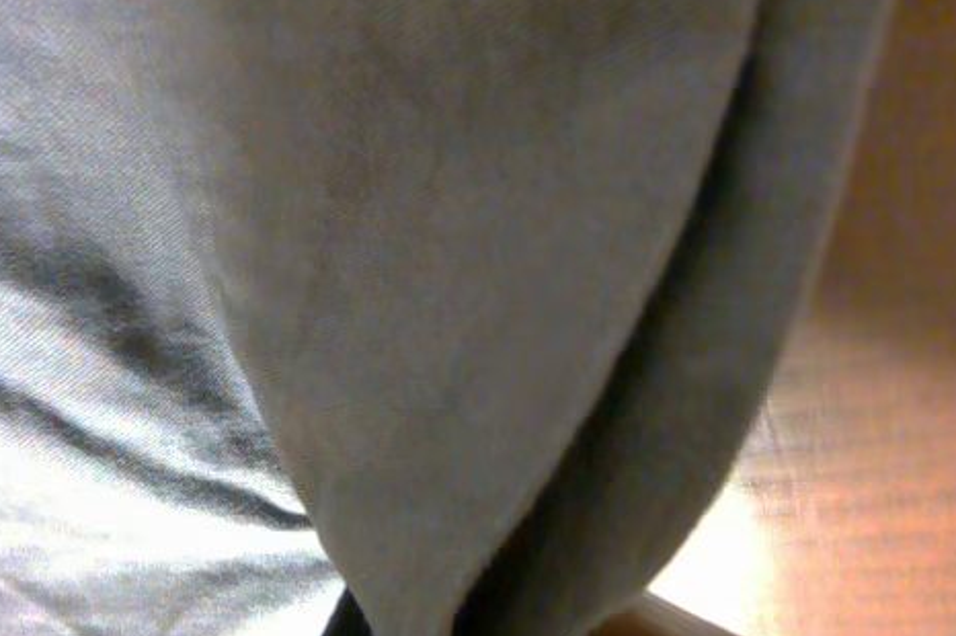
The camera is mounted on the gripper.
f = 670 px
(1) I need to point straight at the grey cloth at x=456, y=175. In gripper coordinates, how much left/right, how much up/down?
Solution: Shift 0.2 centimeters right and 5.3 centimeters up.
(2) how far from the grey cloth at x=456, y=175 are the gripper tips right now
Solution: Close to 5.5 centimeters.
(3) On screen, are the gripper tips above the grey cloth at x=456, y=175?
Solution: No.
